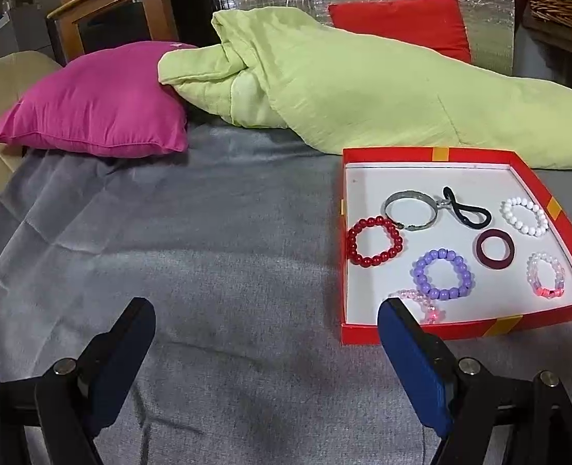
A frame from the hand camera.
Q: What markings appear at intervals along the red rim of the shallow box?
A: Yellow-gold bands
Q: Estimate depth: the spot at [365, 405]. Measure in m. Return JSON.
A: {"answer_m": 0.196}
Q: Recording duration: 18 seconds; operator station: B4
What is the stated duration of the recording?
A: 18 seconds
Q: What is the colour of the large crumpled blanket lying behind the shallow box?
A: Light yellow-green
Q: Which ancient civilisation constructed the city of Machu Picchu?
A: Machu Picchu was constructed by the Inca civilisation.
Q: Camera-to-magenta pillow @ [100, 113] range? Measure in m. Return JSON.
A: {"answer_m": 0.438}
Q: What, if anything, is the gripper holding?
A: The gripper is not holding anything.
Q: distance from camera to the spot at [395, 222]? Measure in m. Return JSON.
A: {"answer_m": 0.321}
